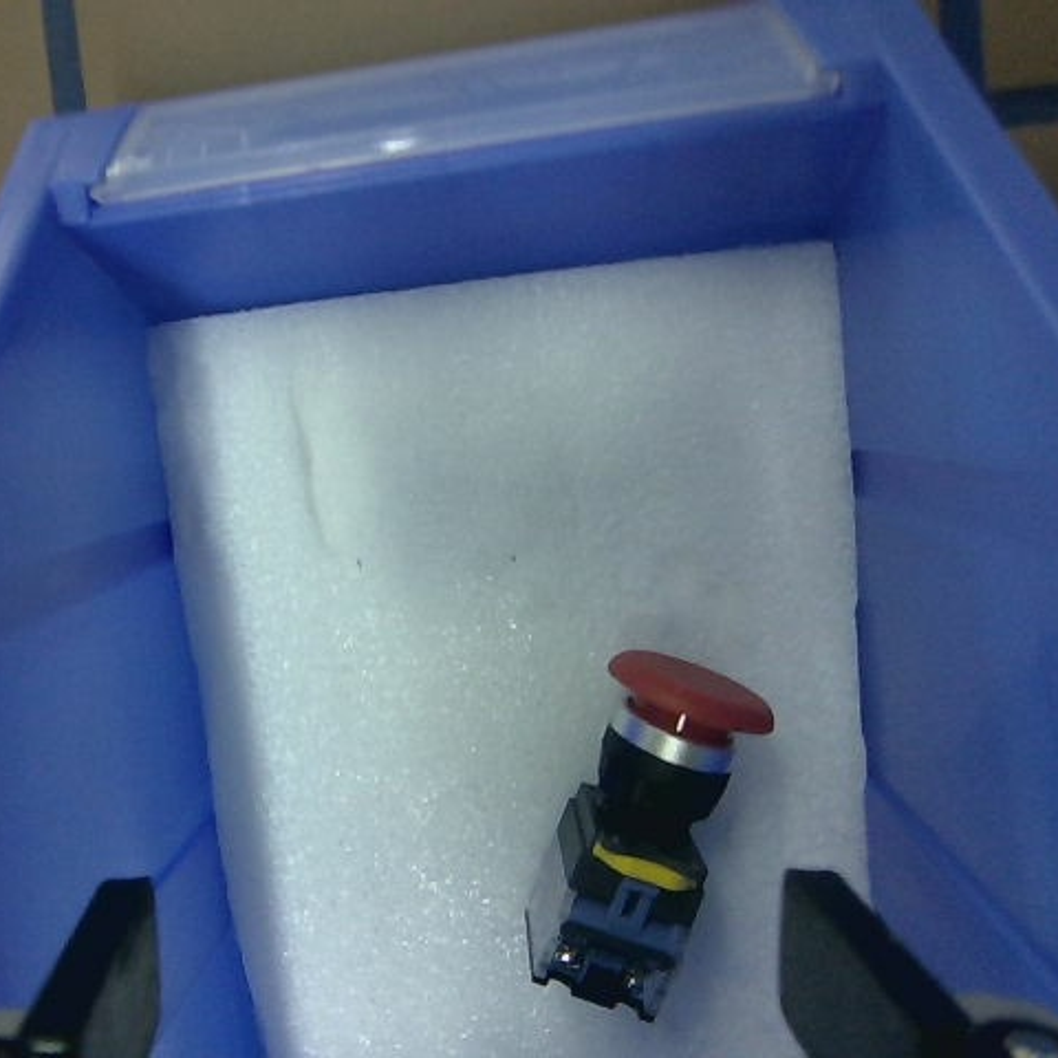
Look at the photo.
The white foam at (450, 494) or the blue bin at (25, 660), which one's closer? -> blue bin
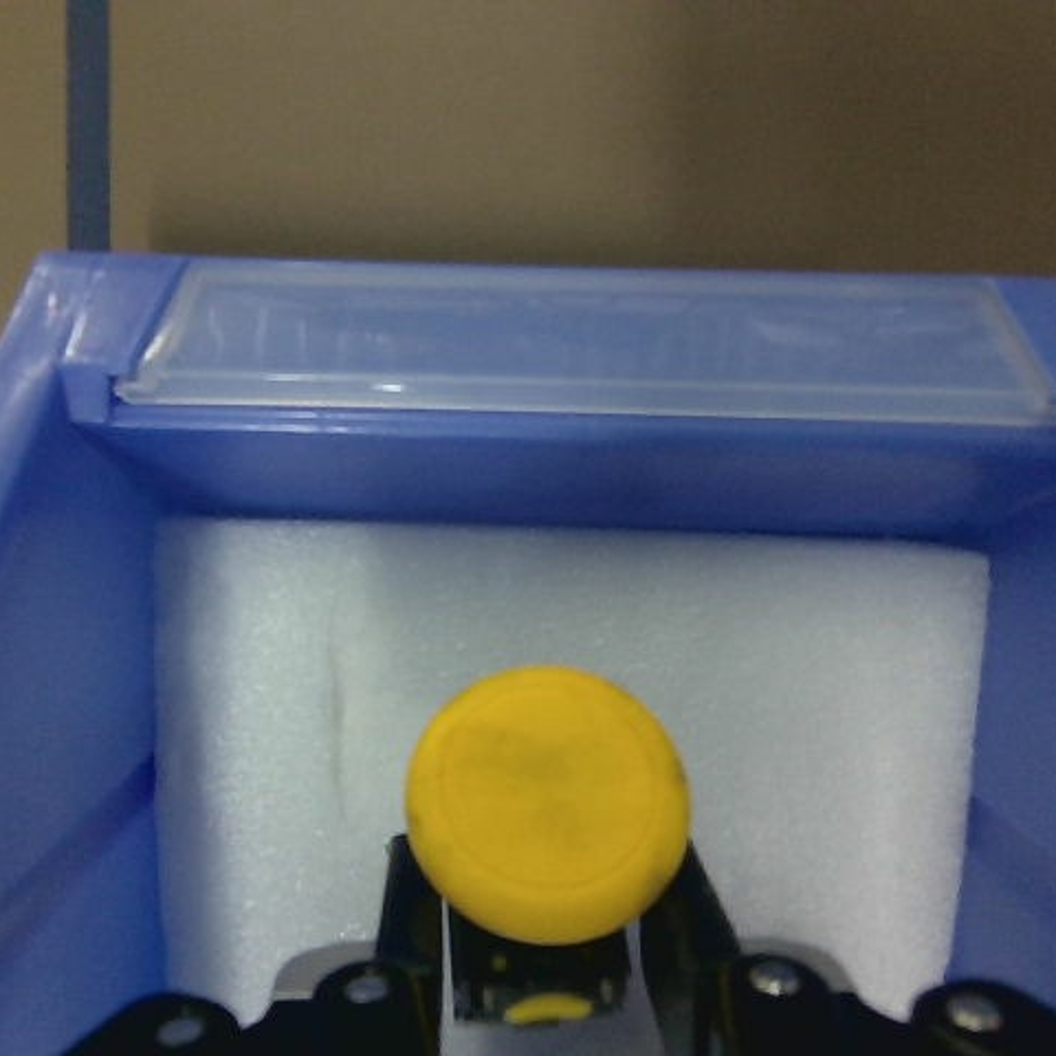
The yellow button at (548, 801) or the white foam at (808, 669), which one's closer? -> yellow button
